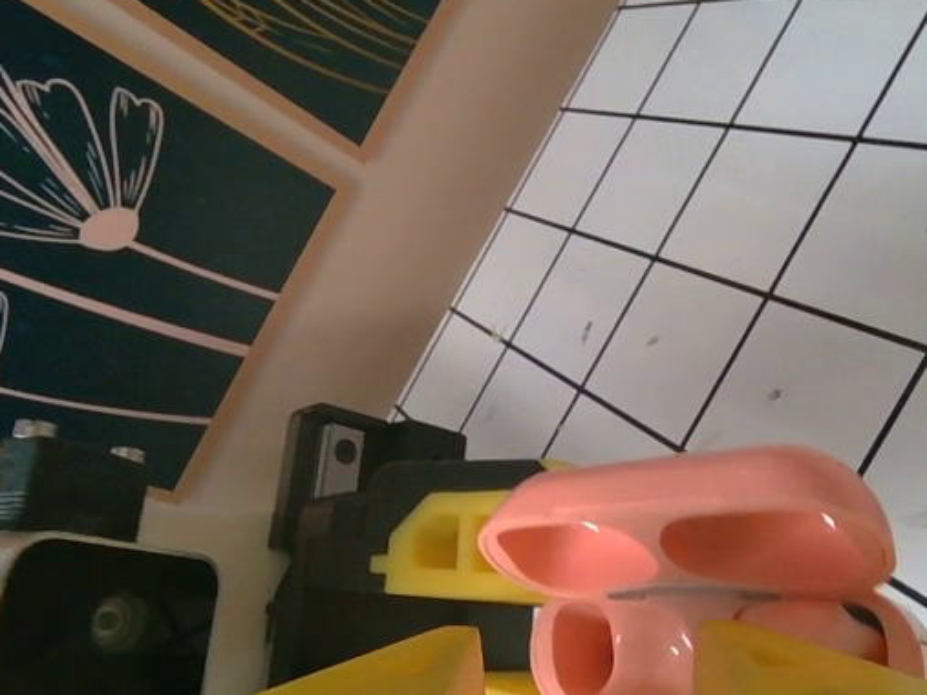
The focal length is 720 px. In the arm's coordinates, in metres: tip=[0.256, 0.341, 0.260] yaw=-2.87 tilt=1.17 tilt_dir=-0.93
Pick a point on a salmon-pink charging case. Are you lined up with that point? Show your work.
Salmon-pink charging case: pixel (772, 536)
Spot straight below the gripper: (671, 680)
Offset right in the picture: about 0.023 m
Offset up in the picture: about 0.013 m
Picture right, in the arm's axes = (cos(yaw), sin(yaw)) = (cos(-2.87), sin(-2.87)) = (-0.963, -0.268)
Picture up, in the arm's axes = (-sin(yaw), cos(yaw)) = (0.268, -0.963)
Move = offset right * picture right + offset up * picture up = 0.023 * (-0.963, -0.268) + 0.013 * (0.268, -0.963) = (-0.019, -0.019) m
Goal = tip + move = (0.256, 0.341) + (-0.019, -0.019) = (0.237, 0.322) m
Distance to move = sqrt((-0.019)^2 + (-0.019)^2) = 0.027 m
Lined up (within 0.02 m)? 0.027 >= 0.02, so no
